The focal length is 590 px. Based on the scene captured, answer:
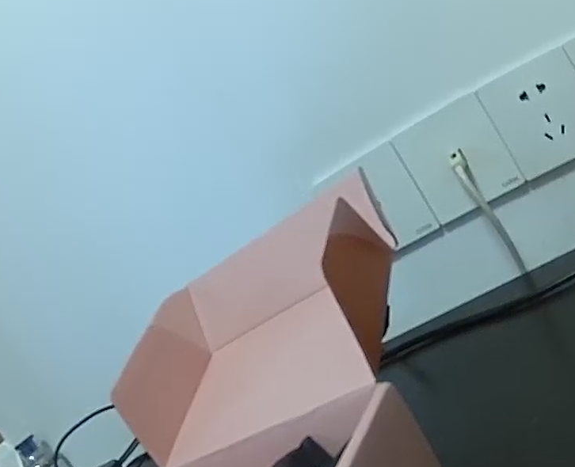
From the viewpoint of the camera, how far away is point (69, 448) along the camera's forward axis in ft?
2.545

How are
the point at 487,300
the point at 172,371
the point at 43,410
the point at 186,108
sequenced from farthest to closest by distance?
the point at 43,410, the point at 186,108, the point at 487,300, the point at 172,371

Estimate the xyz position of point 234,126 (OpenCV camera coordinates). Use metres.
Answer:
(-0.052, -0.106, 0.568)

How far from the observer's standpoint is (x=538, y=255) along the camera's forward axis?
472mm

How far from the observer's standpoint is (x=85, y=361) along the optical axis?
2.343 ft

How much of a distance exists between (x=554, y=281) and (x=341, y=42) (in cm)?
27.8

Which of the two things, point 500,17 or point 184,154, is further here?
point 184,154

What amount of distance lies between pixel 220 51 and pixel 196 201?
0.155 meters

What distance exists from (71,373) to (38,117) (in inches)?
13.10

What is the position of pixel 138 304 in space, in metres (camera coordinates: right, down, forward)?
(-0.173, 0.077, 0.660)

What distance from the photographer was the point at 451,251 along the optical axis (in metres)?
0.507

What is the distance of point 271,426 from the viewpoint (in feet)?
0.964

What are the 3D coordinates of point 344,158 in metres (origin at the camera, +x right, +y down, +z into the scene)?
(0.051, -0.069, 0.533)

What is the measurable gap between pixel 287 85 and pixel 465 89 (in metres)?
0.161

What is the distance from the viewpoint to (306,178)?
1.807 ft

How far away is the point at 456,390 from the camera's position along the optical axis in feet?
1.127

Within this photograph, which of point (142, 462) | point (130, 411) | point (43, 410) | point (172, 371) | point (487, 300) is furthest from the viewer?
point (43, 410)

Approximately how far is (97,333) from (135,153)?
232 millimetres

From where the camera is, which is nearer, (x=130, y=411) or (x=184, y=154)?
(x=130, y=411)

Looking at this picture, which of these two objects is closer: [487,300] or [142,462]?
[487,300]

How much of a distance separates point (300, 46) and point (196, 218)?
0.670 ft

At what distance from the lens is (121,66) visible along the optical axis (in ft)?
1.968

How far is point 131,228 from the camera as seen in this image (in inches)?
25.19
